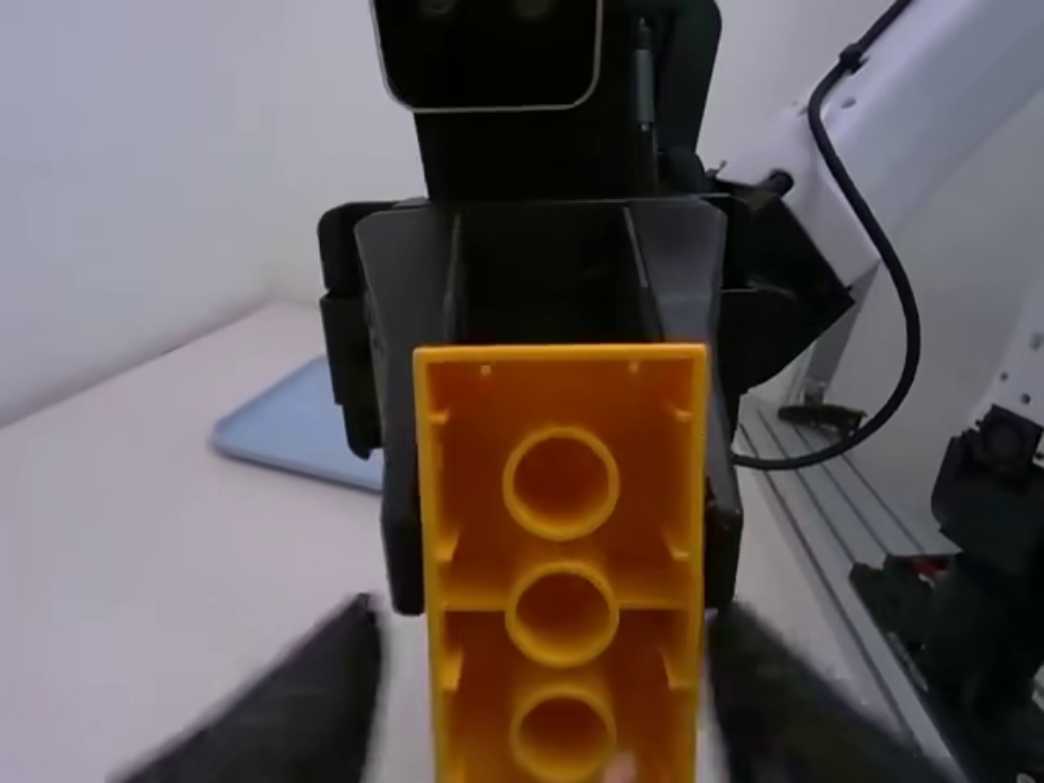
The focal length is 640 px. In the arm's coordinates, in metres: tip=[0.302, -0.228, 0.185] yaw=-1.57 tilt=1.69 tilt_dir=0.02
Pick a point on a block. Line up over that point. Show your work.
Block: pixel (560, 452)
Spot straight below the gripper: (539, 628)
Error right in the picture ~ -0.002 m
Error up in the picture ~ -0.002 m
Picture right, in the arm's axes = (cos(yaw), sin(yaw)) = (cos(-1.57), sin(-1.57)) = (0.001, -1.000)
Picture up, in the arm's axes = (-sin(yaw), cos(yaw)) = (1.000, 0.001)
Move = error right * picture right + error up * picture up = -0.002 * (0.001, -1.000) + (-0.002) * (1.000, 0.001) = (-0.002, 0.002) m
Target = tip + move = (0.302, -0.228) + (-0.002, 0.002) = (0.300, -0.226) m
Distance to move = sqrt((-0.002)**2 + 0.002**2) = 0.003 m
Lined up to begin with (within 0.02 m)? 0.003 < 0.02, so yes
